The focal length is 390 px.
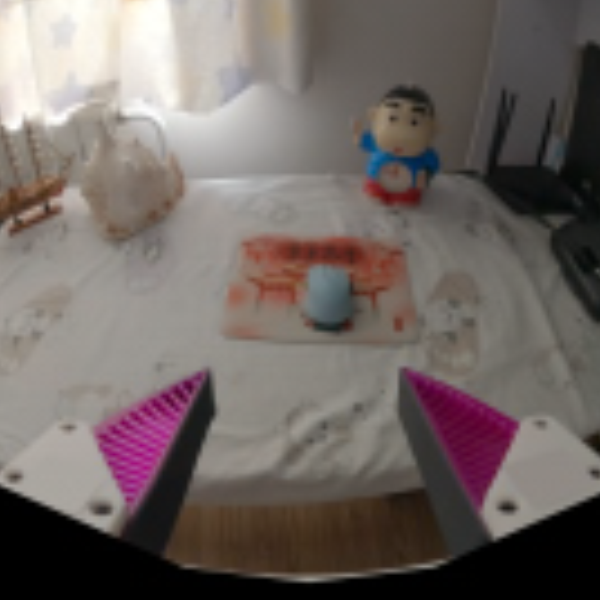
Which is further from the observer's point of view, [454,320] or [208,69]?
[208,69]

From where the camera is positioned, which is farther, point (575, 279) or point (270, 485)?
point (575, 279)

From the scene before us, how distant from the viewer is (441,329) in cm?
52.4

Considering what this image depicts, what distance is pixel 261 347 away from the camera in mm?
504

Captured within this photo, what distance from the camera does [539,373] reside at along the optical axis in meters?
0.468

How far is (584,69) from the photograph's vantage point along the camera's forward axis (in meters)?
0.468

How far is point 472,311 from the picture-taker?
21.40 inches

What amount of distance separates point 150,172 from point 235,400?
0.407 metres

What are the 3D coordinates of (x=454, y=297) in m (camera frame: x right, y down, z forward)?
(0.231, 0.003, 0.559)

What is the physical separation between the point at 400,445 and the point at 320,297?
21.8cm

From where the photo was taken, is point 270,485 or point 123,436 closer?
point 123,436

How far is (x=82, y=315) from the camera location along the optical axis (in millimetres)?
513

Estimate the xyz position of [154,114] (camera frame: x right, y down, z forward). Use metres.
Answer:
(-0.356, -0.431, 0.818)

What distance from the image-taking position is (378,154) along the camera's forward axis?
0.643 m

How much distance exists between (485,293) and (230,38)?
0.678 m

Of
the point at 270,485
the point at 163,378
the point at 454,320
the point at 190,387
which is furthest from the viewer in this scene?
the point at 454,320

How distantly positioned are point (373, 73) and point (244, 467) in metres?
0.851

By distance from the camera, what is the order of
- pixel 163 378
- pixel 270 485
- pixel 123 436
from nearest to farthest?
pixel 123 436 < pixel 270 485 < pixel 163 378

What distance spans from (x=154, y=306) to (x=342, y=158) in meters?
0.666

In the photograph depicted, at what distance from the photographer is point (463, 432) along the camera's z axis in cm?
10.8

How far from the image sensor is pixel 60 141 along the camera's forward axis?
75.4 centimetres

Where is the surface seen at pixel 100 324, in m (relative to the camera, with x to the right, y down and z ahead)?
(-0.281, 0.045, 0.507)

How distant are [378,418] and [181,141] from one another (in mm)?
830
